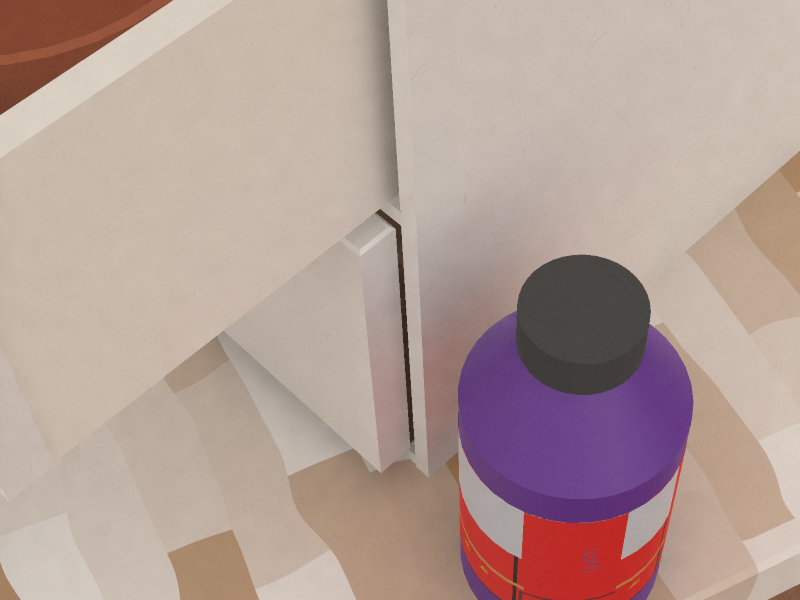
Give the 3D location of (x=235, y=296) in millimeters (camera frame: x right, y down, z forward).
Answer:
(-37, -1, 348)

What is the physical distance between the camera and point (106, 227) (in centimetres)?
30.0

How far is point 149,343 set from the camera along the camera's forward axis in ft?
1.098

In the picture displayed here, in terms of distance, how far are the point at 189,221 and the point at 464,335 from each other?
0.411 feet

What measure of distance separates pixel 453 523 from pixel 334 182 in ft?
0.480

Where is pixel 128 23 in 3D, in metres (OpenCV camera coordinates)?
(-0.059, -0.061, 0.343)

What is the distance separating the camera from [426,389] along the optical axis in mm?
429

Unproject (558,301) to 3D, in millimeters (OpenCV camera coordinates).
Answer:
(36, 0, 355)

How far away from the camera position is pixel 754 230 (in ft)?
1.695

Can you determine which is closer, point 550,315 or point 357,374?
point 550,315

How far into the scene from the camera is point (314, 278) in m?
0.405

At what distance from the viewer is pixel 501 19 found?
339 mm

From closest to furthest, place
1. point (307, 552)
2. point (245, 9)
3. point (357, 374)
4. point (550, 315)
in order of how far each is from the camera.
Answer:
point (245, 9), point (550, 315), point (357, 374), point (307, 552)

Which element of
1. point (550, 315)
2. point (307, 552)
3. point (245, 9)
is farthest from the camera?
point (307, 552)

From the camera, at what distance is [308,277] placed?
0.408m

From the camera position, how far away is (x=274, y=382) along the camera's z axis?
0.490 metres

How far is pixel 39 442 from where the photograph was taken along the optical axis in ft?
1.061

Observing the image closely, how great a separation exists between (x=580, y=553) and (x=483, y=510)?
0.026m

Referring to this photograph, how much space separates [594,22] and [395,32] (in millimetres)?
71

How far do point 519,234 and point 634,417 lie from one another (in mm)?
70

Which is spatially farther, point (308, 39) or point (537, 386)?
point (537, 386)

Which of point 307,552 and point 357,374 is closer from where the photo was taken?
point 357,374

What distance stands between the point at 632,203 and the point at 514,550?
0.114 meters
